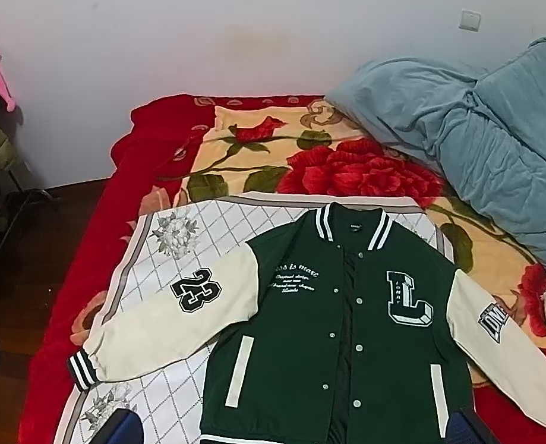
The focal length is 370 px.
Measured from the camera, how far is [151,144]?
49.64 inches

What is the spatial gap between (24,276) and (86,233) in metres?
0.873

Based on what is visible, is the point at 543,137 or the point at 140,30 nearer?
the point at 543,137

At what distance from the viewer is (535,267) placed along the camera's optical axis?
0.810 meters

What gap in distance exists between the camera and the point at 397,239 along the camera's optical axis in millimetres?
856

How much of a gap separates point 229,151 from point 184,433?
2.922 ft

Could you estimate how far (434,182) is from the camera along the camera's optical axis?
1.051 meters

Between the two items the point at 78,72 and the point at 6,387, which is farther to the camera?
the point at 78,72

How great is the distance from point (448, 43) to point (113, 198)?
1334 mm

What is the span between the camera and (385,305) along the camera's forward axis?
2.385 feet

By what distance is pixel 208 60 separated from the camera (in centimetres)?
138.3

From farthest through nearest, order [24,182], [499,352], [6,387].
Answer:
[24,182] → [6,387] → [499,352]

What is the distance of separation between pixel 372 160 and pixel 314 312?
0.602 metres

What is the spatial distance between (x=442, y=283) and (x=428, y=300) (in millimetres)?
61

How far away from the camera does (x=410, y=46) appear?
1.250m

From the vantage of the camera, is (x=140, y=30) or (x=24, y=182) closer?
(x=140, y=30)

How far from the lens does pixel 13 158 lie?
1.369 m

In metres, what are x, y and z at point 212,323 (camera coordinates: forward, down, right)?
(0.737, 0.208, -0.127)

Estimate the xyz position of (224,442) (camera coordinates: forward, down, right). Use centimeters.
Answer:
(53.8, 37.0, -8.8)

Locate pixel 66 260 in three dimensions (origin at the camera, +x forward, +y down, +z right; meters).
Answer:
(1.544, 0.137, -0.984)

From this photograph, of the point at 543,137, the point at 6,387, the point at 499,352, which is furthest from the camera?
the point at 6,387

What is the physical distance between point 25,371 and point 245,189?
1.155 metres

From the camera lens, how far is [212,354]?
2.263ft
